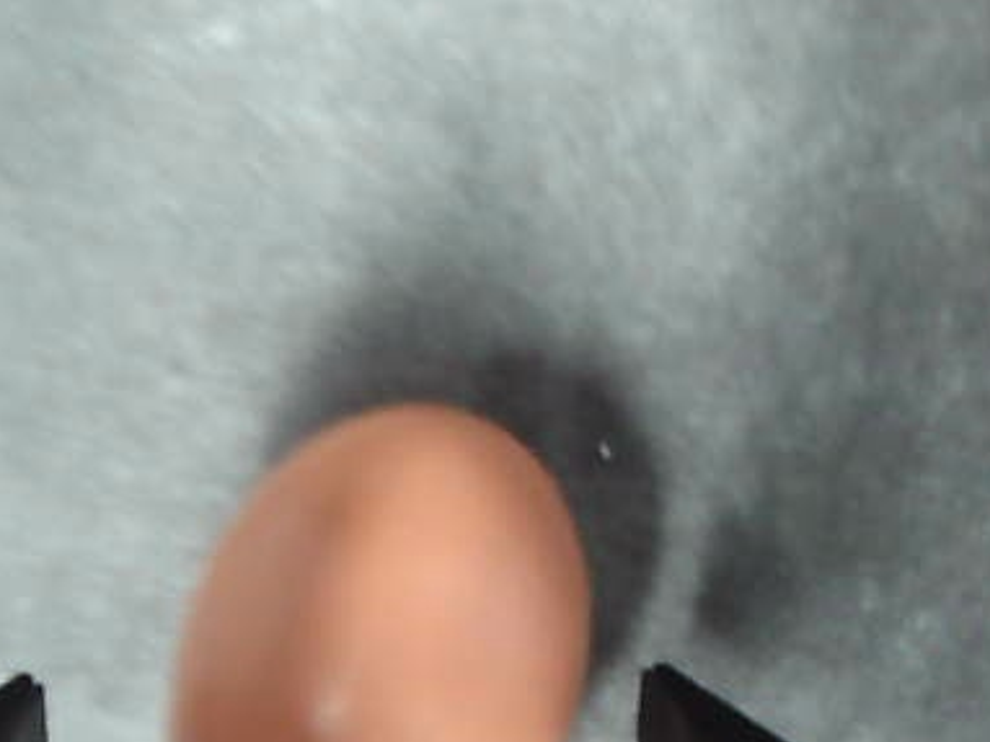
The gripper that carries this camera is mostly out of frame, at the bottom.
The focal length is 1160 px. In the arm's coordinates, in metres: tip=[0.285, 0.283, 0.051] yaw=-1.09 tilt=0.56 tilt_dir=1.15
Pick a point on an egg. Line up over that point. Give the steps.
Egg: pixel (386, 650)
Going straight down, the gripper lands at: (350, 708)
Gap right in the picture ~ 0.007 m
Gap up in the picture ~ 0.007 m
Picture right, in the arm's axes = (cos(yaw), sin(yaw)) = (cos(-1.09), sin(-1.09)) = (0.462, -0.887)
Picture up, in the arm's axes = (-sin(yaw), cos(yaw)) = (0.887, 0.462)
Move = gap right * picture right + gap up * picture up = 0.007 * (0.462, -0.887) + 0.007 * (0.887, 0.462) = (0.009, -0.003) m
Target = tip + move = (0.285, 0.283) + (0.009, -0.003) = (0.294, 0.280) m
Distance to move = sqrt(0.009**2 + (-0.003)**2) = 0.009 m
Lined up already (within 0.02 m)? 0.009 < 0.02, so yes
